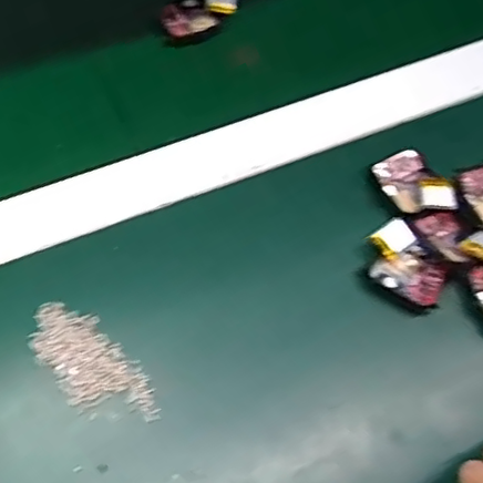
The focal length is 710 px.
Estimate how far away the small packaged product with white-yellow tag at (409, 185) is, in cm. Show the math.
Endpoints: (396, 153), (453, 210)
Actual size ≈ 5.2 cm
Size in pixels = √((453 − 396)² + (210 − 153)²) = 81 px
Distance from the camera = focal length × actual size ÷ size in pixels = 710 × 5.2 ÷ 81 = 45.6 cm
